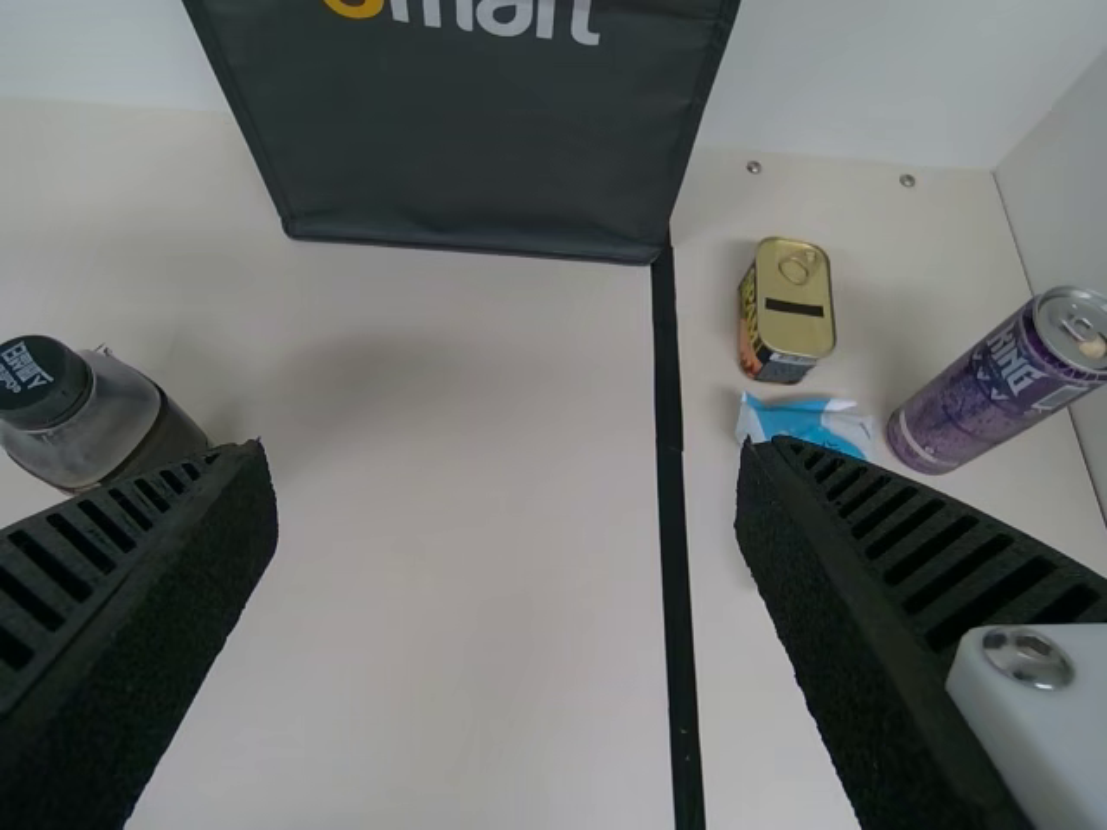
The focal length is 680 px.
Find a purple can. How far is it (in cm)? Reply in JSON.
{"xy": [1043, 358], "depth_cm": 35.3}
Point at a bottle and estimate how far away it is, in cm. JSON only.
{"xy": [87, 422], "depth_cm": 30.6}
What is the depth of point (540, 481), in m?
0.455
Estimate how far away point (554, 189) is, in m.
0.475
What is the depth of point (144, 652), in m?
0.076
